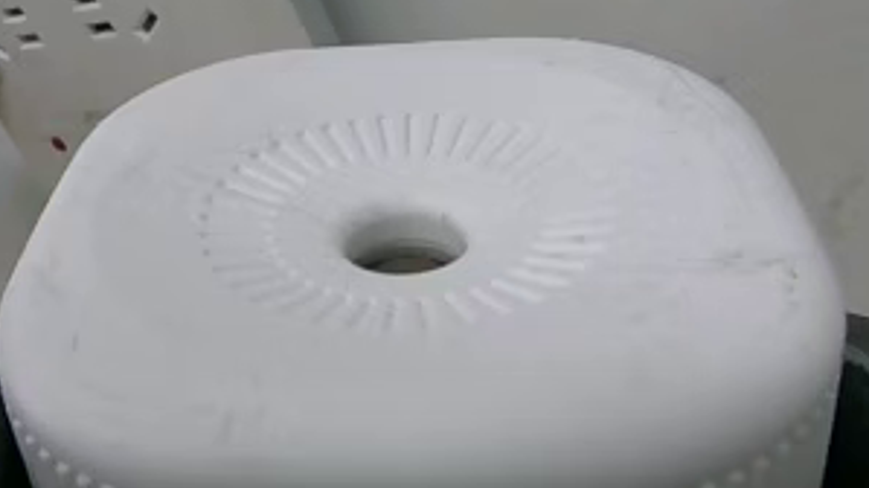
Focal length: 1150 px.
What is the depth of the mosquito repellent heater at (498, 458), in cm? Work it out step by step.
True size ≈ 5.0 cm
Opposite edges: (27, 458), (823, 458)
Apparent size = 823 − 27 = 796 px
Distance = focal length × true size ÷ apparent size = 1150 × 5.0 ÷ 796 = 7.2 cm
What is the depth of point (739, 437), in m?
0.065
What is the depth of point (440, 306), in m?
0.073
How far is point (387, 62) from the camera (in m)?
0.104
